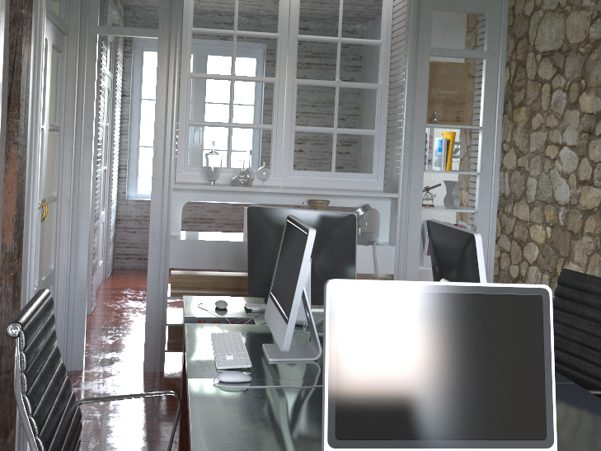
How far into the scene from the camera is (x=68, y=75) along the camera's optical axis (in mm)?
4296

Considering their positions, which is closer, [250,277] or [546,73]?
[250,277]

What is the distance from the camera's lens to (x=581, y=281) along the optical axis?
120 inches

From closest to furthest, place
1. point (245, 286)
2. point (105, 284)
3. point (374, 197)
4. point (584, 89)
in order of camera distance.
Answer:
1. point (584, 89)
2. point (245, 286)
3. point (374, 197)
4. point (105, 284)

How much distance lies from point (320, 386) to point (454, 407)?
87 centimetres

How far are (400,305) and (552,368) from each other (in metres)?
0.35

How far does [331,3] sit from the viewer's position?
502cm

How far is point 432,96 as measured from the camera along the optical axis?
4991 millimetres

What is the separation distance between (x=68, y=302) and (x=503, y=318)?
141 inches

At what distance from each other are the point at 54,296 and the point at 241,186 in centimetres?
134

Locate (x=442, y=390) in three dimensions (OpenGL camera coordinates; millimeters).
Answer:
(285, -331, -1527)

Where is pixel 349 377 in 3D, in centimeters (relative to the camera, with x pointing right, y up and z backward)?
(10, -30, -149)

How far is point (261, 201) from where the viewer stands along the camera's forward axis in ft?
16.2

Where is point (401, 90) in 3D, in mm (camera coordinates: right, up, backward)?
(671, 903, -4860)

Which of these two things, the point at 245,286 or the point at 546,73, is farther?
the point at 245,286

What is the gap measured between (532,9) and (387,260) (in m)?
1.84

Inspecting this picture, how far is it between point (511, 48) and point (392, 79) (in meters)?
0.80

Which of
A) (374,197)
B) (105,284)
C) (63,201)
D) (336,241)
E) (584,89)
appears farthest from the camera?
(105,284)

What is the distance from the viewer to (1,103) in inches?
109

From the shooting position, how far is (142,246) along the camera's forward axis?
8.36 meters

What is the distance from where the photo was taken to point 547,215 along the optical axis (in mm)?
4359

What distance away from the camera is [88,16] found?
4.41 metres
